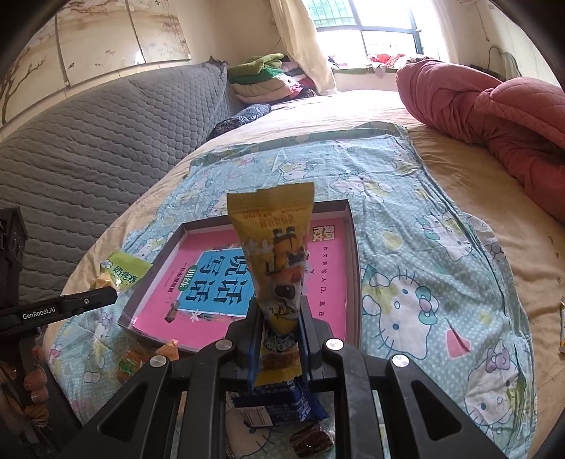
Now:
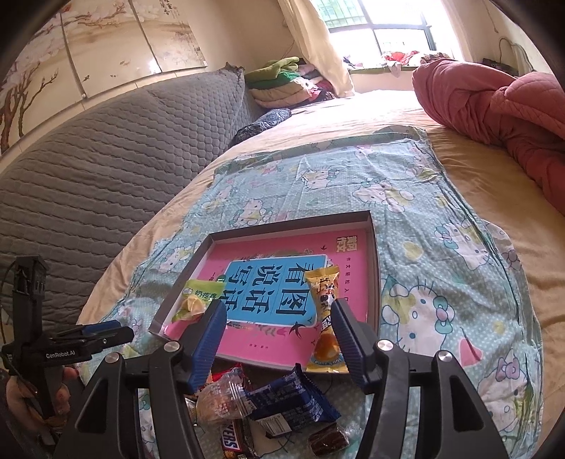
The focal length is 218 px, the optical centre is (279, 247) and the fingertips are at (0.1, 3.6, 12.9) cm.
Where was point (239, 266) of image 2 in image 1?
[211, 256]
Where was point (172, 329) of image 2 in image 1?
[141, 322]
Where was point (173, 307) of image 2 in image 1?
[143, 299]
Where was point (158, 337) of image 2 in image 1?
[127, 331]
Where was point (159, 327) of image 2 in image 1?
[129, 319]
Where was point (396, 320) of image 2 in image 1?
[377, 310]
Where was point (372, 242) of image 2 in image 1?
[350, 232]
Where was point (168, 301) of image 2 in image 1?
[138, 293]
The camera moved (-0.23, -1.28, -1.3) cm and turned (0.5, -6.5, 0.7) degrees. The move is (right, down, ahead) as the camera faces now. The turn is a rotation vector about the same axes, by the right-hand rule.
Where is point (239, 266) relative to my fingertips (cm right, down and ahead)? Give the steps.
Same point in image 1: (211, 256)
Lens distortion: small
Without the rotation = (211, 256) rotated by (-0.5, 6.5, -0.7) degrees = (237, 258)
Disparity in y = 258 - 266 = -8 px, too small to triangulate
Estimated depth ≈ 35.2 cm
Right of the camera ≈ -6.7 cm
Down from the camera ≈ 3.1 cm
From the fingertips = (right, down, depth) - fingertips = (-6.7, 3.1, 35.2) - (0.1, 3.6, 12.9) = (-6.8, -0.5, 22.3) cm
Between the fingers? no
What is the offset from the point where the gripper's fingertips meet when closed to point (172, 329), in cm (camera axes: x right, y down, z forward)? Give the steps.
Same point in image 1: (141, 322)
Lens distortion: too large to triangulate
Estimated depth ≈ 28.4 cm
Right of the camera ≈ -16.3 cm
Down from the camera ≈ 12.5 cm
From the fingertips = (right, down, depth) - fingertips = (-16.3, 12.5, 28.4) - (0.1, 3.6, 12.9) = (-16.4, 8.9, 15.5) cm
Between the fingers? no
